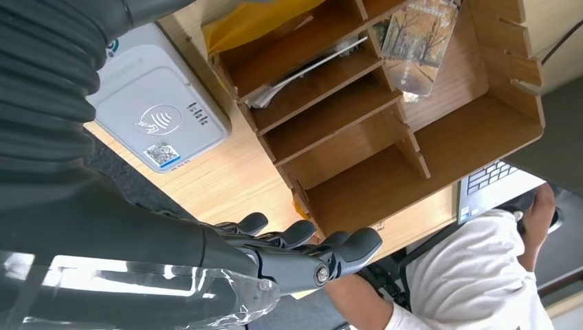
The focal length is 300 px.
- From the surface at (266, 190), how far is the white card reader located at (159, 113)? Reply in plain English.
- Taking depth into account, the surface at (266, 190) and the white card reader located at (159, 113) are 17.4 centimeters apart.
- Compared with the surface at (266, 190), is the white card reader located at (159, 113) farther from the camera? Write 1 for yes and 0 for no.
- 0
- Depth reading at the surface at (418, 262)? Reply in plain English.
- The range from the camera to the surface at (418, 262) is 79.0 centimeters.
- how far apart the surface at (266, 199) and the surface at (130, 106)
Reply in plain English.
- distance from the surface at (266, 199) to the surface at (130, 106) is roughly 20.5 centimeters
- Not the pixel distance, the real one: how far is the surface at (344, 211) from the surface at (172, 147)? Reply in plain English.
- The surface at (172, 147) lies at a distance from the surface at (344, 211) of about 16.1 centimeters.
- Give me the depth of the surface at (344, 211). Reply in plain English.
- From where the picture was taken, the surface at (344, 211) is about 24.8 centimeters away.
